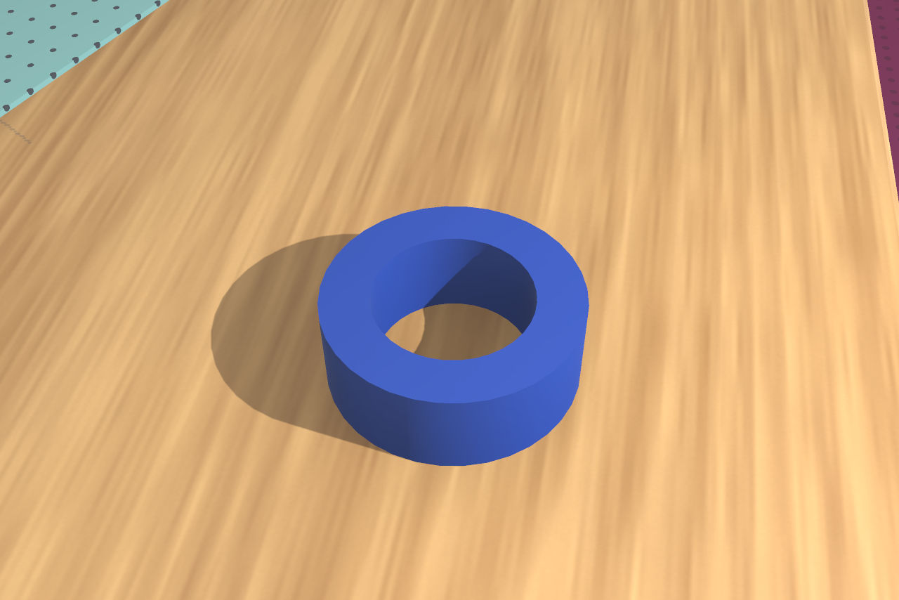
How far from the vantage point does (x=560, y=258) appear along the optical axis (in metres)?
0.21

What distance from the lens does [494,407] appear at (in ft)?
0.61

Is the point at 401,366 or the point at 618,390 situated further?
the point at 618,390

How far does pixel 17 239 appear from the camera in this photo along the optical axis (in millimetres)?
242

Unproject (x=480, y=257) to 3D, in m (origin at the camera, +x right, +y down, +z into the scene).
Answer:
(0.006, -0.009, 0.216)

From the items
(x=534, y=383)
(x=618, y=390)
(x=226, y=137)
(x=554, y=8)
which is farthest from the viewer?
(x=554, y=8)

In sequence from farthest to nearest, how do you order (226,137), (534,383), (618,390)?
1. (226,137)
2. (618,390)
3. (534,383)

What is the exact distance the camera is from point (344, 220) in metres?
0.25

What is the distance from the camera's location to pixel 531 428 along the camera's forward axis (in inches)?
7.78

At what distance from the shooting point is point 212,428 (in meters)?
0.20

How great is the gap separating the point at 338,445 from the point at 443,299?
0.137 ft

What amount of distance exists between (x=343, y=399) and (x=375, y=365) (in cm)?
1.4

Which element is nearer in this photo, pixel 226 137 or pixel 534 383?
pixel 534 383

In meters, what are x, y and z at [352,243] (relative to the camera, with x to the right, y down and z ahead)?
(-0.019, -0.011, 0.213)

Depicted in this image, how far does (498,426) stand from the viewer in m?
0.19

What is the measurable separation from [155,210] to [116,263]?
0.060 feet

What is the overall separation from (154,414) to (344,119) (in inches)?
3.91

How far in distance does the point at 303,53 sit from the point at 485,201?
0.260 feet

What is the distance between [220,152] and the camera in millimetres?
263

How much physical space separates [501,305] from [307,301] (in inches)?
1.64

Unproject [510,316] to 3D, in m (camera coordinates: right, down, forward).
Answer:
(0.013, 0.003, 0.222)

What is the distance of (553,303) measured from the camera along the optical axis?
201 mm

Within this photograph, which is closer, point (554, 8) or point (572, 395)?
point (572, 395)
